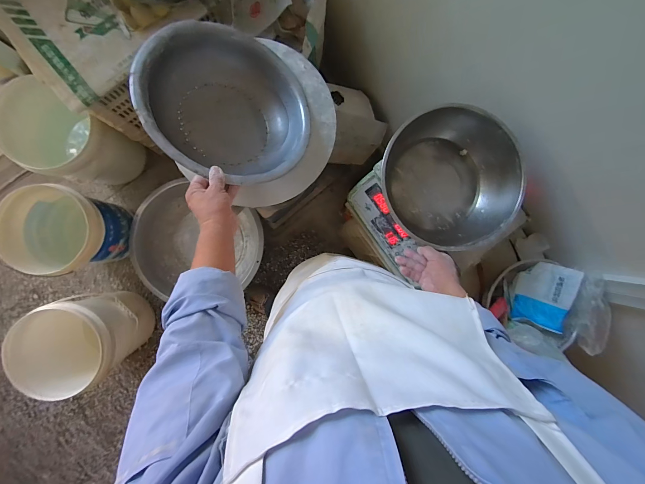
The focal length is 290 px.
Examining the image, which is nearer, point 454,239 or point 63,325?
point 454,239

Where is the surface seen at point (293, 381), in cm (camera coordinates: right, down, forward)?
(-2.3, 11.0, 22.5)

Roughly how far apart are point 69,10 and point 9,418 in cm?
168.8

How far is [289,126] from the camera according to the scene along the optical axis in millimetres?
613

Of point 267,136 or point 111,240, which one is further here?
point 111,240

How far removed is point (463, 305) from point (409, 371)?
0.12 metres

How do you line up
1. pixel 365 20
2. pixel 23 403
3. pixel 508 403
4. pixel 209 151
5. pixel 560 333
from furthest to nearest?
pixel 23 403
pixel 365 20
pixel 560 333
pixel 209 151
pixel 508 403

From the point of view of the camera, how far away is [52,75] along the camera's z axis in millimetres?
737

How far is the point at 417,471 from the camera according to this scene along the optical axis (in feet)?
0.56

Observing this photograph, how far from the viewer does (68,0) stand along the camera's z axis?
2.437 feet

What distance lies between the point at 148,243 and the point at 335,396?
122.4cm

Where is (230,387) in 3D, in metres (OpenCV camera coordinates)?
(-0.090, 0.143, 0.281)

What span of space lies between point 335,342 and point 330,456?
113mm

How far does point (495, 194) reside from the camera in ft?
2.09

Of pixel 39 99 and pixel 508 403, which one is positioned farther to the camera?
pixel 39 99

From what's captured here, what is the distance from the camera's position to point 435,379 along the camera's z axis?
22.3cm

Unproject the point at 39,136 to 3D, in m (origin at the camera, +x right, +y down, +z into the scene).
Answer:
(-1.075, -0.402, 1.087)

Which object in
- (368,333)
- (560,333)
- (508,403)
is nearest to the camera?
(508,403)

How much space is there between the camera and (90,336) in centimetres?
93.0

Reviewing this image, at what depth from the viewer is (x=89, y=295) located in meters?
1.31

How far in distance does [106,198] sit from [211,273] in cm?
130.9

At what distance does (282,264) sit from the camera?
137.4 centimetres

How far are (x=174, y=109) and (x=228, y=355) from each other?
1.560ft
